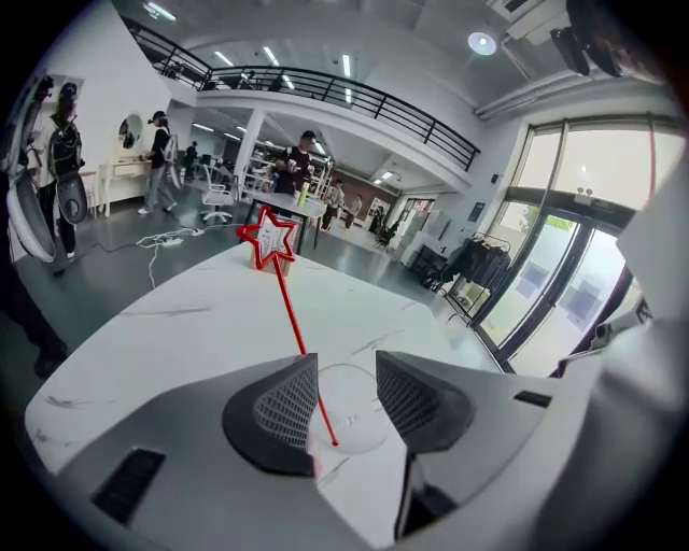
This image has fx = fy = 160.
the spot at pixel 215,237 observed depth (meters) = 1.8
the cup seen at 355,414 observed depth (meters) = 0.2
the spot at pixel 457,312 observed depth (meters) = 2.8
